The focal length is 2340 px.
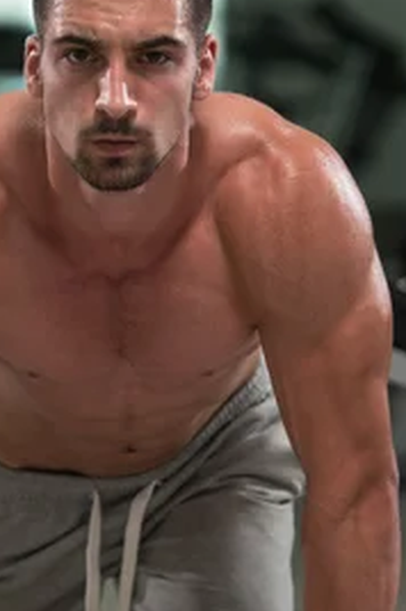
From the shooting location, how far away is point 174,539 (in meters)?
2.43

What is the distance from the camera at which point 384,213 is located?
11.4m

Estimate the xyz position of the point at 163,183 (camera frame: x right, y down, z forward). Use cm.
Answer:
(-4, -11, 208)

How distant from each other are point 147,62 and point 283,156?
0.20m

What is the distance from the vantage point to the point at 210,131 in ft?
7.00

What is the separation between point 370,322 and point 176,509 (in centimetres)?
43

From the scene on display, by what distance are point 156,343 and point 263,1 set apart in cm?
943

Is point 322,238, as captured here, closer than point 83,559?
Yes

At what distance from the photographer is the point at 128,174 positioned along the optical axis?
1939 mm

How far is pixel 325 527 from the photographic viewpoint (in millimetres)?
2137

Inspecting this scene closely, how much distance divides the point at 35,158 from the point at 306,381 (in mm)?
319

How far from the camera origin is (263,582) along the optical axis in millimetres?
2418

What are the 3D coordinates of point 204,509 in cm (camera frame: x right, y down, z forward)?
(0, 21, 243)

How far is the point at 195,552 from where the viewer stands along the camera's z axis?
7.95ft

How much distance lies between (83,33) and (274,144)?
258 millimetres

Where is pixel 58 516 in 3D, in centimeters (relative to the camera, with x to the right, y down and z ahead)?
(-15, 22, 243)

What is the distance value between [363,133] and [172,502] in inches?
249

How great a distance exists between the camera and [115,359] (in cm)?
222

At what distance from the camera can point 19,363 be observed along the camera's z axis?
7.34 ft
